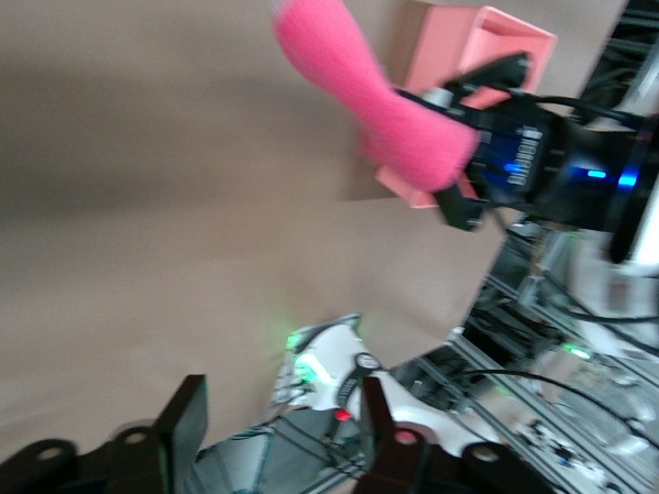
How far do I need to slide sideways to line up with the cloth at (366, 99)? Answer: 40 mm to the right
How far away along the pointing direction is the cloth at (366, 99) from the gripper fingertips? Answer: 74 mm
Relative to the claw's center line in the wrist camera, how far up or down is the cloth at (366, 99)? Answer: 128 mm up
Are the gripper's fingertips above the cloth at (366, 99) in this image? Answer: no
